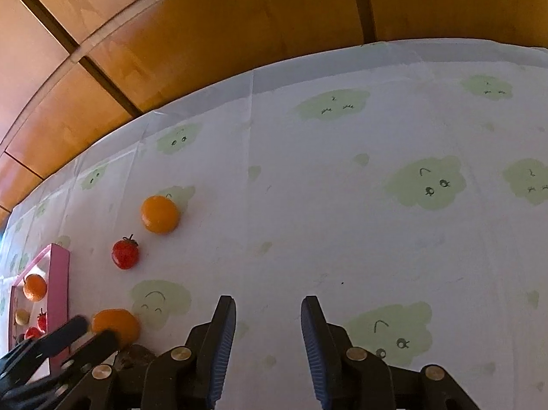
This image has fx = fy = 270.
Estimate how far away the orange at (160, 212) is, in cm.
23.4
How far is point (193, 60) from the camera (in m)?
0.302
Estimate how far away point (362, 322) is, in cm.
15.0
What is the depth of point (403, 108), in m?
0.201
